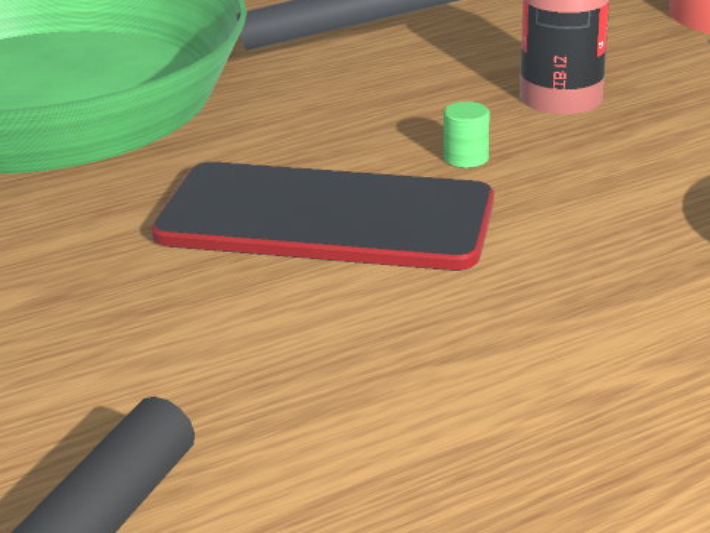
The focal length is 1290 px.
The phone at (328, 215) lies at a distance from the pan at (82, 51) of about 270 mm.
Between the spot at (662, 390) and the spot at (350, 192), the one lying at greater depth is the spot at (350, 192).
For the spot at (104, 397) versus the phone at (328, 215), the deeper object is the phone at (328, 215).
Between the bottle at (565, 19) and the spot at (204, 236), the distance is 233 mm.
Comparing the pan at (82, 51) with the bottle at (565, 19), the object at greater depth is the pan.
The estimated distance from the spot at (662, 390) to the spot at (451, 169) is 202 mm.
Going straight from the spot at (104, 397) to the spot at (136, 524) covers 75 mm.
